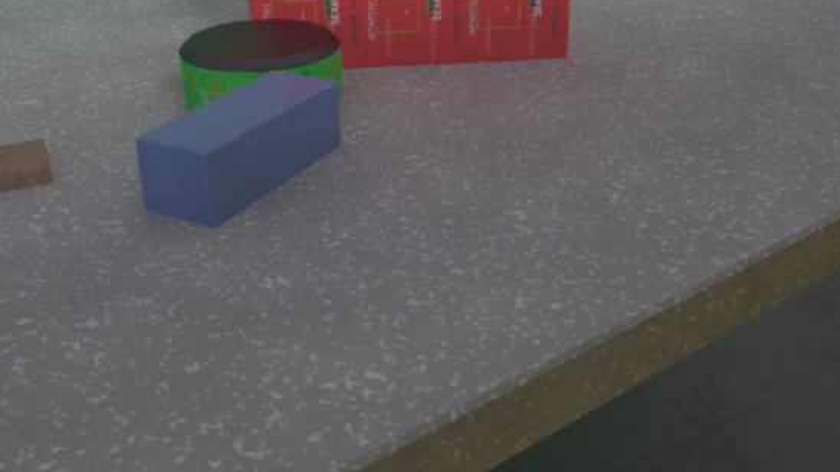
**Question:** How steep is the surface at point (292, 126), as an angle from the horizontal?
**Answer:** 90°.

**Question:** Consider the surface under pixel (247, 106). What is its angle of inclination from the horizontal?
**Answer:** 0°.

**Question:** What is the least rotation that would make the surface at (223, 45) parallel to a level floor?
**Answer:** 0°.

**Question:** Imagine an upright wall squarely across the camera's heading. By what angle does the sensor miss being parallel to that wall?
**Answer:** 29°.

